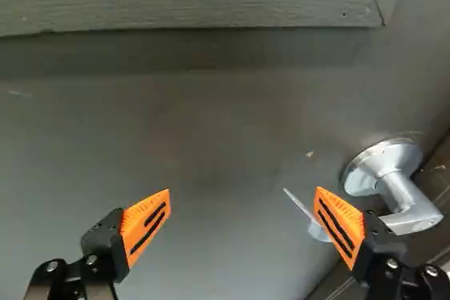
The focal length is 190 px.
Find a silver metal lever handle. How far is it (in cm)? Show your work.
Position in the image: (413, 215)
Edges: (373, 144), (404, 234)
Span in pixels = sqrt((404 - 373)**2 + (234 - 144)**2) = 95 px
Actual span ~ 8.6 cm
Distance = focal length * actual span / span in pixels = 190 * 8.6 / 95 = 17.2 cm
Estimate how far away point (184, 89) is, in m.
0.14
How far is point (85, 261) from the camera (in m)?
0.10
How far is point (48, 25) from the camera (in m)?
0.10
